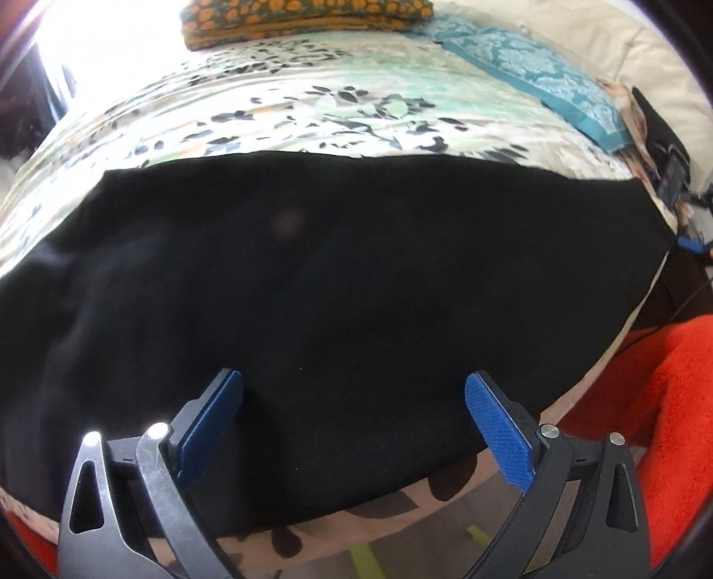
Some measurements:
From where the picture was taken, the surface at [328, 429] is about 10.1 centimetres away.
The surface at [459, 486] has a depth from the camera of 10.9 centimetres.
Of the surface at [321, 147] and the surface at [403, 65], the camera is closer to the surface at [321, 147].
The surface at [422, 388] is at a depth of 11.2 centimetres.
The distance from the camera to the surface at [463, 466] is 10.7 centimetres.
